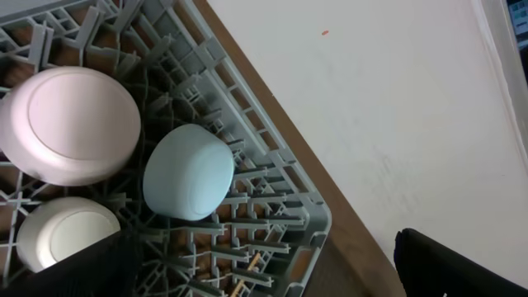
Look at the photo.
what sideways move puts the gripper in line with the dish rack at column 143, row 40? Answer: 175 millimetres left, roughly.
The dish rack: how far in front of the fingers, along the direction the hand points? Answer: 340 millimetres in the pointing direction.
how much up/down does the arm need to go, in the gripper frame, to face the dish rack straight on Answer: Target offset 44 millimetres up.
